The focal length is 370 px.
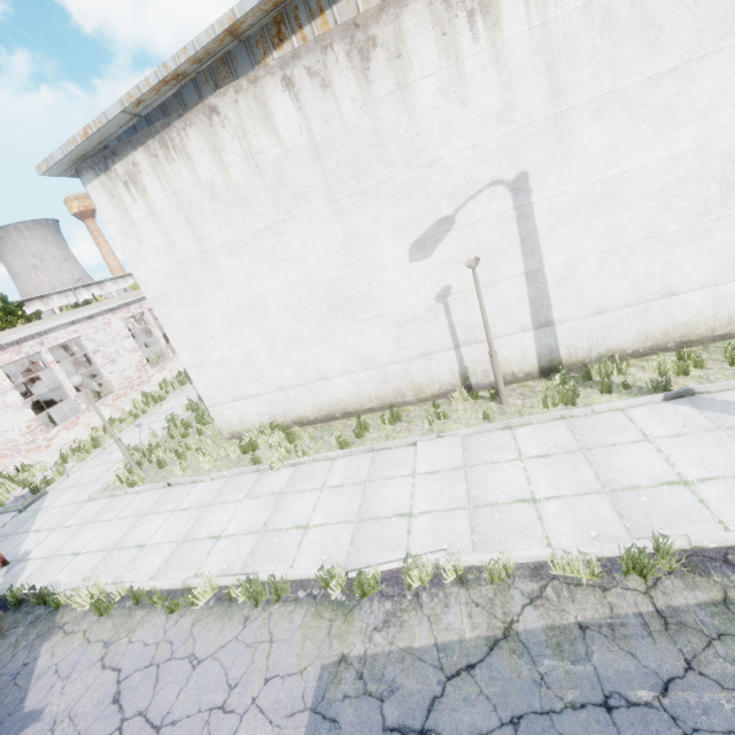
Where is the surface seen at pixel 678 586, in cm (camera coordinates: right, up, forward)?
(344, -242, 407)

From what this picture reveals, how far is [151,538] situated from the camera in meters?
8.17

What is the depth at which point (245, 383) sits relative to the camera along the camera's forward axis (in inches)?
409

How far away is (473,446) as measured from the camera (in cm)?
739

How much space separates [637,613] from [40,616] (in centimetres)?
991

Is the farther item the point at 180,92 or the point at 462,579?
the point at 180,92

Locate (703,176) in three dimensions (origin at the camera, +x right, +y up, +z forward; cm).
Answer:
(616, 351, 674)

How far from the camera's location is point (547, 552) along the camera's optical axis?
15.6ft

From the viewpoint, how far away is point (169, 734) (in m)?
4.40

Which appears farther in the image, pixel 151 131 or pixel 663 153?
pixel 151 131

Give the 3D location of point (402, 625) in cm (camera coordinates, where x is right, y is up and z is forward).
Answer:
(44, -327, 466)

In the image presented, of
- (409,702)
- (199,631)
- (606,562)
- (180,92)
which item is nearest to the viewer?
(409,702)

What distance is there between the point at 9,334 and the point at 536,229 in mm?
22613

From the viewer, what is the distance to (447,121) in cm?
706

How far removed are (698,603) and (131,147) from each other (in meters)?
12.3

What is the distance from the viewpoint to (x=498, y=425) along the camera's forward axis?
7.58 m

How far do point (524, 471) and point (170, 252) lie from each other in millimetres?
9349

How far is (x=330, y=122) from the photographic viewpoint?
7402 millimetres

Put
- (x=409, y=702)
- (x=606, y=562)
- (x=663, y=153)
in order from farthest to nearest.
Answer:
(x=663, y=153) → (x=606, y=562) → (x=409, y=702)

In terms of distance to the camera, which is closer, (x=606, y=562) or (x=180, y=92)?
(x=606, y=562)

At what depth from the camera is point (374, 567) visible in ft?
17.4

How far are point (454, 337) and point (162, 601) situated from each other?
7761mm

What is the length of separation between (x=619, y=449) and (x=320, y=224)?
7.27 m
